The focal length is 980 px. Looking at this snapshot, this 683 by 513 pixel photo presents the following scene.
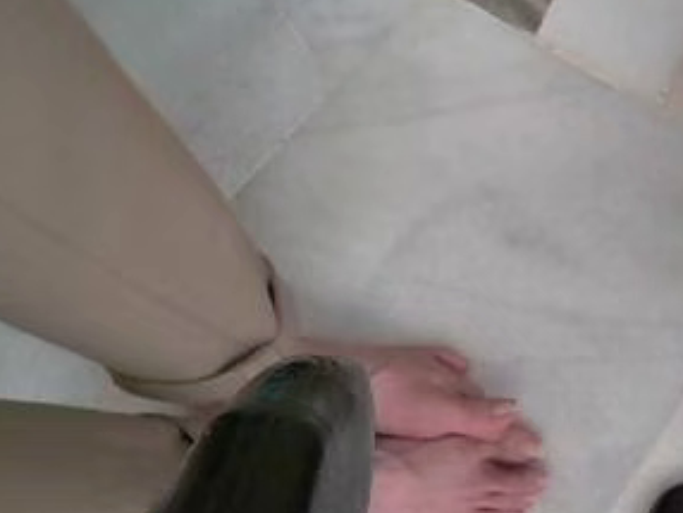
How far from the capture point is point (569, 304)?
0.674 m

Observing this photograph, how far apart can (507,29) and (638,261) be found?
202 millimetres

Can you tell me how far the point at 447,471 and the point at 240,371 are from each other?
16.0 centimetres

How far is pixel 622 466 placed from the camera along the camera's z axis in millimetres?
637

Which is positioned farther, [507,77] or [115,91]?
[507,77]

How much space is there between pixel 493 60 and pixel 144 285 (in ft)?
1.276

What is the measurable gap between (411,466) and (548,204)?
0.698 feet

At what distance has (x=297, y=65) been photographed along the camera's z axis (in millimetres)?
777

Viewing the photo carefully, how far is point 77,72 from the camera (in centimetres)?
35.7

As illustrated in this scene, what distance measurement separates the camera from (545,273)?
2.245 ft

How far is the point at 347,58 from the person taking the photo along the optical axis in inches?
30.18

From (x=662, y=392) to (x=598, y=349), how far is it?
0.053 metres

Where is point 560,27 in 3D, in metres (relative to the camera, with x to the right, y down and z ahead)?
(0.162, -0.170, 0.722)

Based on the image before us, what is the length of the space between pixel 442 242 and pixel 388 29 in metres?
0.174

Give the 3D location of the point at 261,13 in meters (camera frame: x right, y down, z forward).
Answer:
(-0.061, -0.190, 0.796)

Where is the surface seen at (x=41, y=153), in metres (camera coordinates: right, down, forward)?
(-0.098, -0.033, 0.343)

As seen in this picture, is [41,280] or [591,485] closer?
[41,280]

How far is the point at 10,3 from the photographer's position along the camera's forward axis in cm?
32.2

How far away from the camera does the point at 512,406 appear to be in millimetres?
637

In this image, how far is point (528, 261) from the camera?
0.690 m

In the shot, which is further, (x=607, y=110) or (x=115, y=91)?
(x=607, y=110)

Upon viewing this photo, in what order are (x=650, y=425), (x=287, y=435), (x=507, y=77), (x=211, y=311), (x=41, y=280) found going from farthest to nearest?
(x=507, y=77) → (x=650, y=425) → (x=211, y=311) → (x=41, y=280) → (x=287, y=435)

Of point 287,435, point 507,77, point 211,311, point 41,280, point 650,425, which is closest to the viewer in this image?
point 287,435
